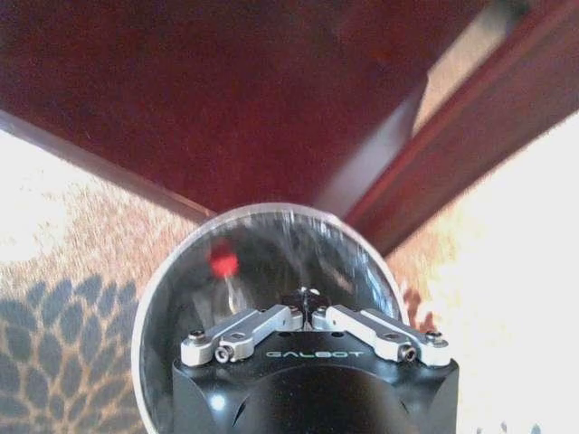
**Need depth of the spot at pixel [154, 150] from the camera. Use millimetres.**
528

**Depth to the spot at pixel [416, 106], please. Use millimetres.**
686

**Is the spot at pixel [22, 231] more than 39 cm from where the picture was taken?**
Yes

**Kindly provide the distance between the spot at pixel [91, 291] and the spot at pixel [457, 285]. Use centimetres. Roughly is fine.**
63

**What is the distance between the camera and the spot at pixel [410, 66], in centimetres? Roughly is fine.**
68

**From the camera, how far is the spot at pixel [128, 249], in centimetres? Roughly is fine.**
54

